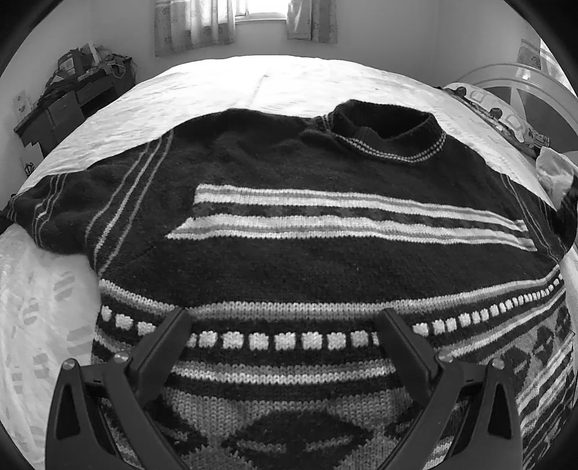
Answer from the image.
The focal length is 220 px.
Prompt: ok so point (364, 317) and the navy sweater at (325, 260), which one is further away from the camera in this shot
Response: The farther one is the navy sweater at (325, 260).

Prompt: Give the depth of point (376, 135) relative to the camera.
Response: The depth is 20.7cm.

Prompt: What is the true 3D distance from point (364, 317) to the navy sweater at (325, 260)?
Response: Close to 3.9cm.

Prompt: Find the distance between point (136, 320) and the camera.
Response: About 9.5cm from the camera.

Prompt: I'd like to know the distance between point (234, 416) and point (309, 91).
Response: 46.9cm

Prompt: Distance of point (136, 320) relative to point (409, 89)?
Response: Around 85.9cm, point to point.

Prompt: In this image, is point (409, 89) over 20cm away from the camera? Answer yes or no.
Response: yes

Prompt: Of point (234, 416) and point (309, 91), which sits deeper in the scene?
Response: Point (309, 91), I'd say.

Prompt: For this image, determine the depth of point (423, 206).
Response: 16.0cm.

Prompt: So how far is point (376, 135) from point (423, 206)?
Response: I get 10.3cm.

